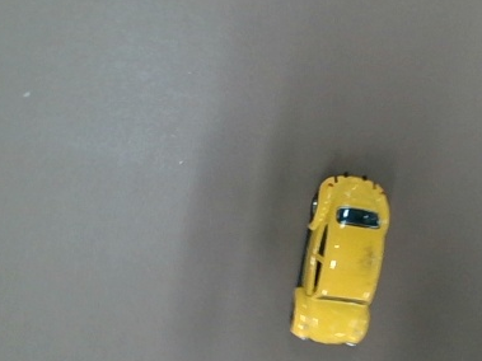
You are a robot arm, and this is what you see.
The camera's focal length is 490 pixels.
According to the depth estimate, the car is 280 mm from the camera.
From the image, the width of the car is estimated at 45 mm.
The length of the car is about 103 mm.
